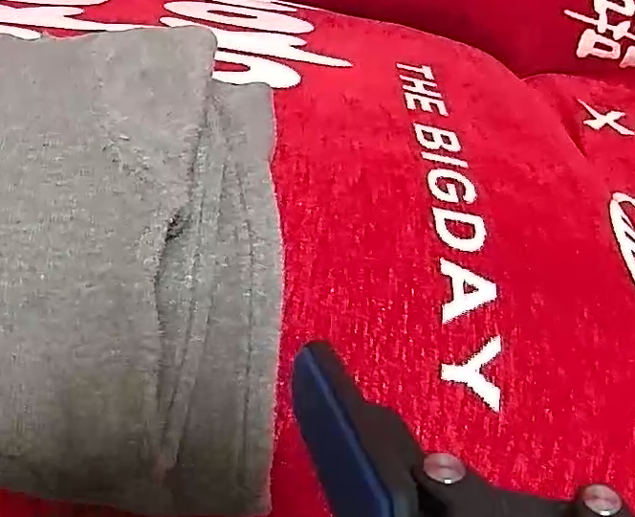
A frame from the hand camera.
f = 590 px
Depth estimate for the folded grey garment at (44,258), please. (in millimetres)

It's about 201 millimetres away.

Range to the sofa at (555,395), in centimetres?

The depth is 28.3 centimetres.

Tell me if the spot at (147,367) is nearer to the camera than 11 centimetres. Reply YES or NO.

NO

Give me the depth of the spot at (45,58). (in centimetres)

28.6 centimetres or so.

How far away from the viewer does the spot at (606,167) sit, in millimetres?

I'd say 520 millimetres.

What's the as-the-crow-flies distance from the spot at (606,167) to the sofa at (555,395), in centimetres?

Around 32.3 centimetres.

